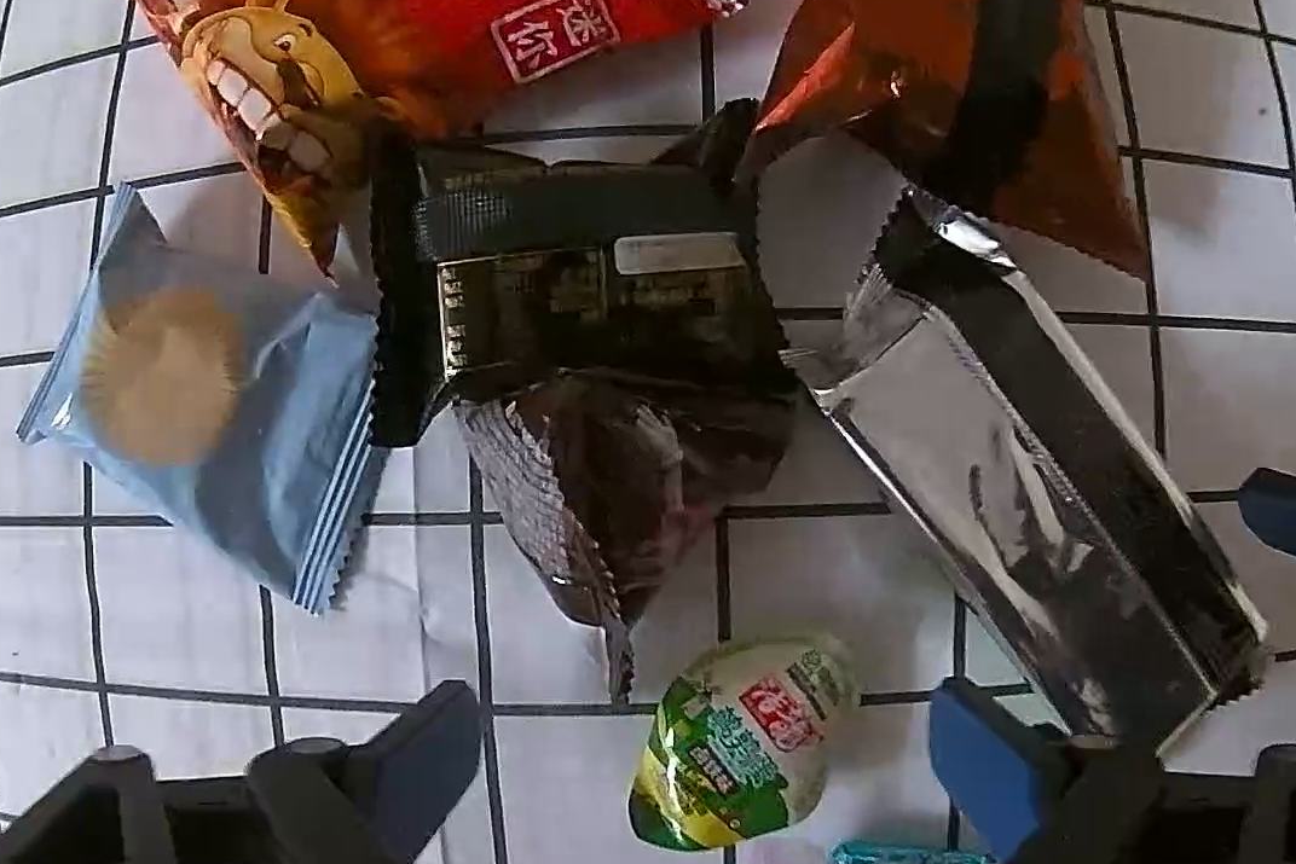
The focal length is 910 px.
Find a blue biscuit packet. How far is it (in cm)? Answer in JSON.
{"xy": [209, 399], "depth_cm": 15.6}
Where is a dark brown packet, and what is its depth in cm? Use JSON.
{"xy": [622, 498], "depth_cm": 13.6}
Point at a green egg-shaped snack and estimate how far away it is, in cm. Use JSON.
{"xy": [746, 743], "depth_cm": 15.7}
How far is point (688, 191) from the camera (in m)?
0.148
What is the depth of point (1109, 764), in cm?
9.3
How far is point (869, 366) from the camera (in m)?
0.157
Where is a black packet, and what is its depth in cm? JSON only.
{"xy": [572, 278], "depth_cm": 14.3}
